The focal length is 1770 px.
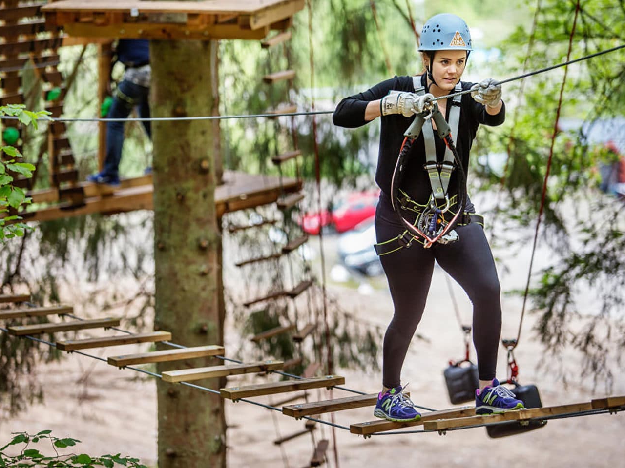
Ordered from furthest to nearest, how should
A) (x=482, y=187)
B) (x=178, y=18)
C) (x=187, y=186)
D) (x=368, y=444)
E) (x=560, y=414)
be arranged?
(x=368, y=444) > (x=482, y=187) > (x=187, y=186) > (x=178, y=18) > (x=560, y=414)

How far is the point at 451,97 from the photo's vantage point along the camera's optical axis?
6084mm

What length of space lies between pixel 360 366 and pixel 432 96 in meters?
10.6

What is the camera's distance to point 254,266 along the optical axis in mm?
17889

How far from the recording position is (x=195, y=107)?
1050 cm

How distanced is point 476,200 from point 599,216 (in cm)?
846

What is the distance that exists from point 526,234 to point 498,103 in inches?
442

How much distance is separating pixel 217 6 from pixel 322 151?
7580 millimetres

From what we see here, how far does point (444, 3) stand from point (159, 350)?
2068cm

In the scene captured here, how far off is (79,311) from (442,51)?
44.4 feet

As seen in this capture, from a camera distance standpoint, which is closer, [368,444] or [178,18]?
[178,18]

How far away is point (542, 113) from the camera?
16.4 m

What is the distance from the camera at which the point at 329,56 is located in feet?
56.4

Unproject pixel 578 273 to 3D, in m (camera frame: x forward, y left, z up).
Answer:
(13.46, -2.02, -0.30)

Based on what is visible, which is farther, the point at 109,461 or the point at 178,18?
the point at 178,18

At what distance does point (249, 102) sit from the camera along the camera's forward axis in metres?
16.6

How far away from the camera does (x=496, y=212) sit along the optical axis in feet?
46.1

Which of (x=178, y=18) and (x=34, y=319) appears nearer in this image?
(x=178, y=18)

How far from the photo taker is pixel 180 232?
10.6m

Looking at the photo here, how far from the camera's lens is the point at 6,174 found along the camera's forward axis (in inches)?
255

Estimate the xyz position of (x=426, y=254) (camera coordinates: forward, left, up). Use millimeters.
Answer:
(6236, -400, -73)

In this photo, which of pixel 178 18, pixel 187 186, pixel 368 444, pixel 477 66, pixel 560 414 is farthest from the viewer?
pixel 368 444

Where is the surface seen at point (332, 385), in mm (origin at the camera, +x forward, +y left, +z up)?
(7547, -86, -646)
